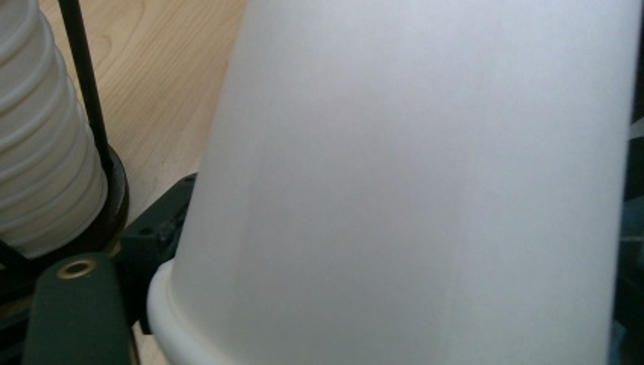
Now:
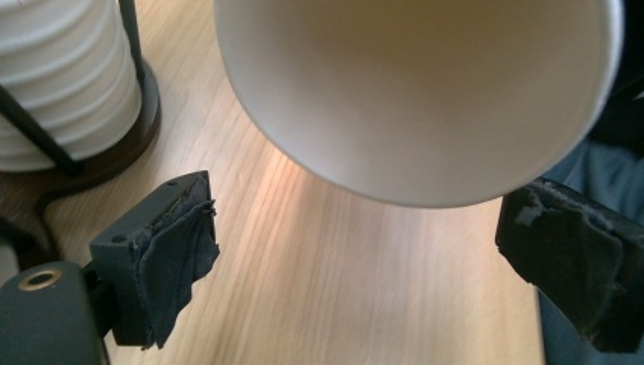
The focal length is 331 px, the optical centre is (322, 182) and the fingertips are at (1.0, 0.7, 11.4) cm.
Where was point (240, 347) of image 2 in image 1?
out of view
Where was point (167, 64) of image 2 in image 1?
[137, 153]
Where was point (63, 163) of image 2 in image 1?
[14, 265]
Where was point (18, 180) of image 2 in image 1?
out of view
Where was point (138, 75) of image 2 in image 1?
[105, 166]
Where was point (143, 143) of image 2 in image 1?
[108, 233]
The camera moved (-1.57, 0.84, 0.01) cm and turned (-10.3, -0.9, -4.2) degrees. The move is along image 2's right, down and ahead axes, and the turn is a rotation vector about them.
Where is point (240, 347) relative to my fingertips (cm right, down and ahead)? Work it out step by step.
Match in image 1: out of view, so can't triangulate
Depth by eye ≈ 15.6 cm
Right of the camera = (x - centre x) × depth / focal length = (240 - 322) × 15.6 / 331 = -3.9 cm
Down from the camera = (y - centre y) × depth / focal length = (347 - 182) × 15.6 / 331 = 7.8 cm
Offset = (right, down, depth) - fingertips = (-3.9, 7.8, 15.6) - (1.0, 0.7, 11.4) = (-4.9, 7.1, 4.2) cm
Is that point where the fingertips would close? no
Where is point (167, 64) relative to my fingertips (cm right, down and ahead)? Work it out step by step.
Match in image 1: (137, 153)
Lens distortion: small
With the camera's turn undone = (137, 153) rotated by (10.3, 0.9, 4.2) degrees = (142, 78)
Shift in x = 142 - 167 = -25 px
Pixels from centre = 142 - 322 = -180 px
Depth = (focal length × move right - pixels from centre × move ahead) / shift = (331 × (-1.57) - (-180) × 0.01) / (-25) = (-519.67 - (-1.8)) / (-25) = -517.87 / (-25) = 20.7 cm
Right of the camera = (x - centre x) × depth / focal length = (167 - 322) × 20.7 / 331 = -9.7 cm
Down from the camera = (y - centre y) × depth / focal length = (64 - 182) × 20.7 / 331 = -7.4 cm
Offset = (right, down, depth) - fingertips = (-9.7, -7.4, 20.7) - (1.0, 0.7, 11.4) = (-10.7, -8.1, 9.3) cm
Is that point where the fingertips would close? no
